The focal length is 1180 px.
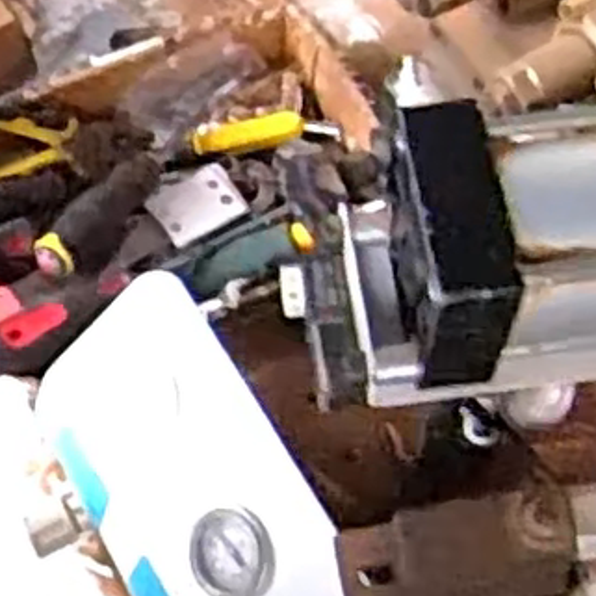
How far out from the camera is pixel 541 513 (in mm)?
410

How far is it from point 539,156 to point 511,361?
0.246 feet

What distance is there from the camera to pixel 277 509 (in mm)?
567

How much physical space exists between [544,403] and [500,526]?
0.182ft

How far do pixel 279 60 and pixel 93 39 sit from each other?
0.15 metres

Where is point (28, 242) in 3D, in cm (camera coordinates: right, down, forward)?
(-16.3, -3.4, 70.8)

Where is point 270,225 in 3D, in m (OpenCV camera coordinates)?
(-0.018, -0.047, 0.767)

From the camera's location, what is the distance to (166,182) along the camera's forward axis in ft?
2.56

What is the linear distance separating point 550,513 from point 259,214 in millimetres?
400

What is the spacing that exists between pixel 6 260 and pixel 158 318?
0.15 meters

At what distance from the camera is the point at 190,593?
582mm

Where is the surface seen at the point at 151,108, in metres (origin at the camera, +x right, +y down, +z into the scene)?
(-0.104, -0.134, 0.830)

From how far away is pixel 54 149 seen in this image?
2.555 ft

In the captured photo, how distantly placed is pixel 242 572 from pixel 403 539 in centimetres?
15.5

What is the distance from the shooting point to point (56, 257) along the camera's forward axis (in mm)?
701

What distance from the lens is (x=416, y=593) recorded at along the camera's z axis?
1.439ft

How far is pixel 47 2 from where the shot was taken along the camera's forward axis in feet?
2.94

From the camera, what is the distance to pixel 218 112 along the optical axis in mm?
821
